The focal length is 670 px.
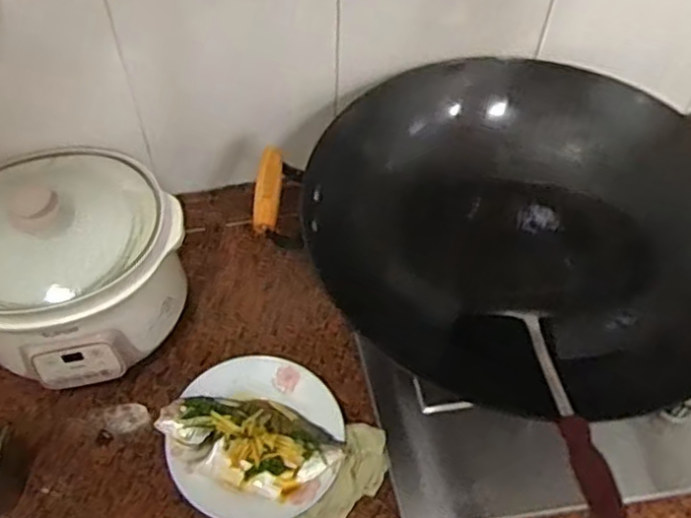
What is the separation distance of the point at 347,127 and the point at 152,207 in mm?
237

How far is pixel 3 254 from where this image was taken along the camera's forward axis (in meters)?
0.713

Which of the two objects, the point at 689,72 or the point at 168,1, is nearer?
the point at 168,1

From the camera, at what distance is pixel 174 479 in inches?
28.88

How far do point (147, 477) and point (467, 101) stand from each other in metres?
0.556

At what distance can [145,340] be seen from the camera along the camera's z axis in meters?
0.799

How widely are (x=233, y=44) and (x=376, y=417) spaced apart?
0.464 meters

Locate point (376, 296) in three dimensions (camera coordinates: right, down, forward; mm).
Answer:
(34, 46, 818)

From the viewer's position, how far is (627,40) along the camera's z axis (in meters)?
0.904

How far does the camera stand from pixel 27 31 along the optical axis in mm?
712

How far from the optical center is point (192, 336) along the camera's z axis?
34.74 inches

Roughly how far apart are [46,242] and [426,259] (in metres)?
0.437

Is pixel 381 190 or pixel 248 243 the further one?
pixel 248 243

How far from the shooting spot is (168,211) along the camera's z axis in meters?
0.758

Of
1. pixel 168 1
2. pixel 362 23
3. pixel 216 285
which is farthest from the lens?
pixel 216 285

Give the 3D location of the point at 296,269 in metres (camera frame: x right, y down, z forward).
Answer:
(-0.069, 0.014, 0.927)

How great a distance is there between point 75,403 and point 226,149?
1.269ft

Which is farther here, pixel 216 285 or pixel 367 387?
pixel 216 285

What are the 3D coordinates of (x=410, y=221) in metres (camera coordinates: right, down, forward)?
(0.073, -0.043, 0.800)

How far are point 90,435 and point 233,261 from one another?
0.311 metres

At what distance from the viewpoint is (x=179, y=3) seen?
71.6 centimetres

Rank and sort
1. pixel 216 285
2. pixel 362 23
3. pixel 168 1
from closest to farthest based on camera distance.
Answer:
pixel 168 1 → pixel 362 23 → pixel 216 285

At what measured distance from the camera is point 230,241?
0.966 meters
